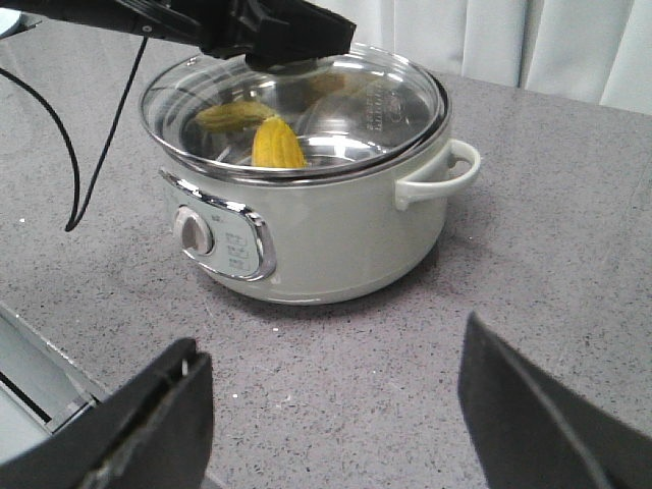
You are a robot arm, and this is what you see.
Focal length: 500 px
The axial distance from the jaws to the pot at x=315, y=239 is 22.8cm.
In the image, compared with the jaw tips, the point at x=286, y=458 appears lower.
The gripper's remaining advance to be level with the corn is 34.7cm.
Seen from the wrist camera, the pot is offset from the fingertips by 1.0cm left.
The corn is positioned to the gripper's left.
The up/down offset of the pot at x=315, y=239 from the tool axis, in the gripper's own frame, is 5.7cm down.
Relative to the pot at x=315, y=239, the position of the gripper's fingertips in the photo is lower.
